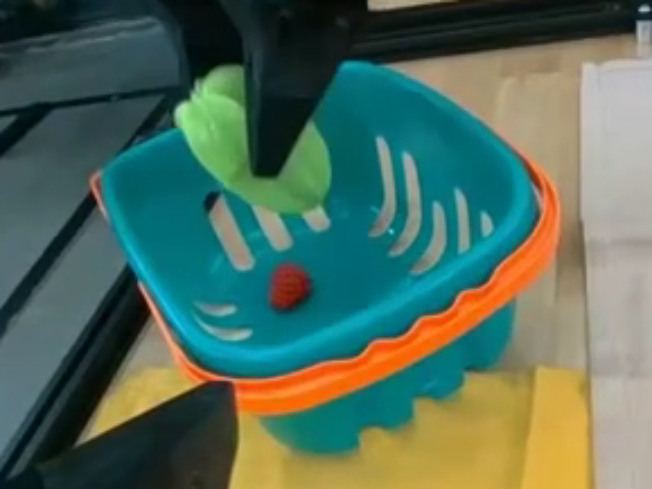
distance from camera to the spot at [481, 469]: 29 cm
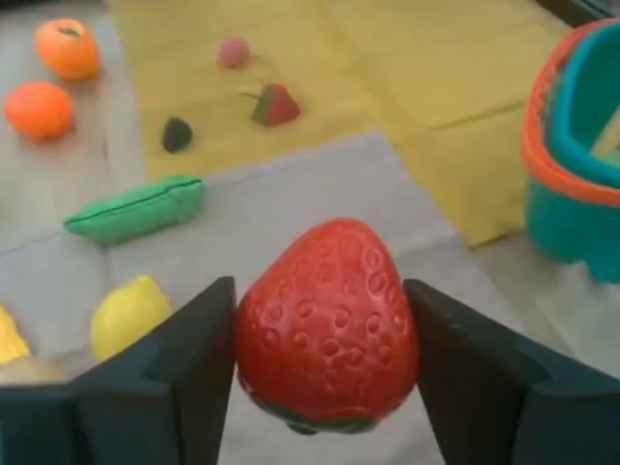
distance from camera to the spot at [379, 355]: 9 cm
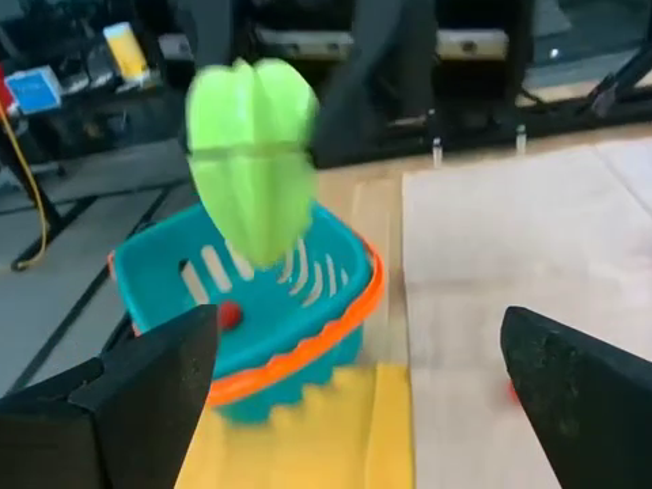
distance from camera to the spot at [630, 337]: 31 cm
